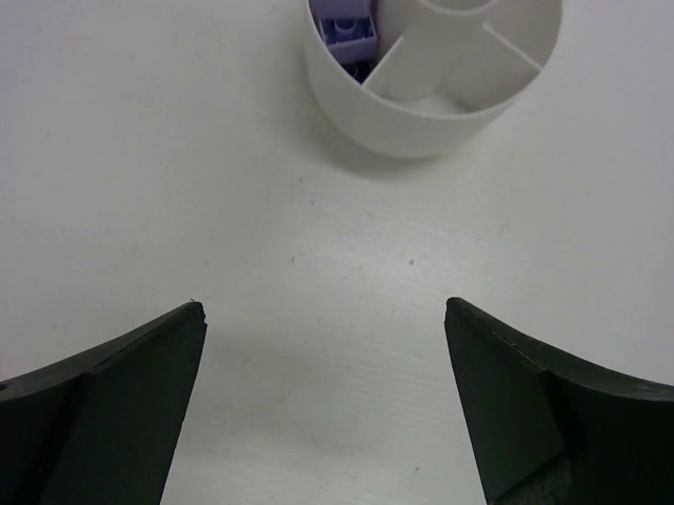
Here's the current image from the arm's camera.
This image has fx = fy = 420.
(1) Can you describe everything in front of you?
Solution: I see a pale, smooth surface with a few small dark specks on it. At the top is a round white container divided into compartments, with purple toy bricks in one of them. Two dark gripper fingers reach in from the lower left and lower right.
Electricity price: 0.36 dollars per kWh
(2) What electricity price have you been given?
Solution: 0.36 dollars per kWh
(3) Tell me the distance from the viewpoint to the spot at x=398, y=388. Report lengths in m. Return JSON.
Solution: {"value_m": 0.299}
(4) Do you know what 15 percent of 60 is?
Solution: 15 percent of 60 is 9.
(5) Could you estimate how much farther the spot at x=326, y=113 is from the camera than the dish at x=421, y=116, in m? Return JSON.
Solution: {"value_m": 0.068}
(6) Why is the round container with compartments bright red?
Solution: It isn't red; it's white.
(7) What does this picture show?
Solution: It shows a white divided container holding some purple bricks on a pale surface, with two dark gripper fingers in the foreground.
